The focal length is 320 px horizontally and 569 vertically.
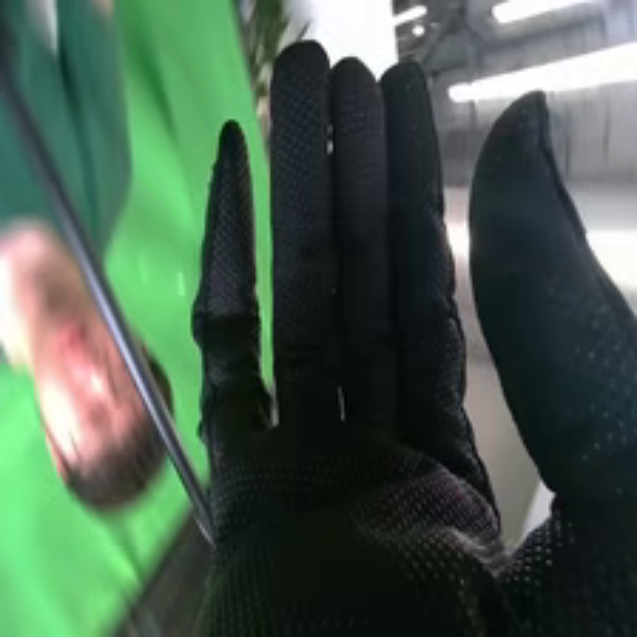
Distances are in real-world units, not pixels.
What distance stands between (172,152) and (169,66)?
16.7 centimetres

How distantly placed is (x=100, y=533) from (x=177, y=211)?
73.0 cm

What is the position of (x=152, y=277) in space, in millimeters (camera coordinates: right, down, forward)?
(-653, -84, 1232)

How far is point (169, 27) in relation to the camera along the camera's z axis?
1119 millimetres

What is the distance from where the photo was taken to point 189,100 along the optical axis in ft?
3.943

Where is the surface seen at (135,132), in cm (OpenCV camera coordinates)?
(-65.5, -36.3, 112.0)

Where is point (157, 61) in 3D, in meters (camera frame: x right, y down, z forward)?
(-0.575, -0.503, 1.118)

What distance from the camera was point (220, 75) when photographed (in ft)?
4.108

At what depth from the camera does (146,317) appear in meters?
1.241

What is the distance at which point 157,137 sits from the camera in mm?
1163

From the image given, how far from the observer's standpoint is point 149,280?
1.227m

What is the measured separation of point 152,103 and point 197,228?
11.73 inches

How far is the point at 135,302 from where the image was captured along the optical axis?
120.7 cm

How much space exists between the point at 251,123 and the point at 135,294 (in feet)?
1.976

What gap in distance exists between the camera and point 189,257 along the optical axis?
1.303 meters

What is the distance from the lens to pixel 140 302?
121.9 cm
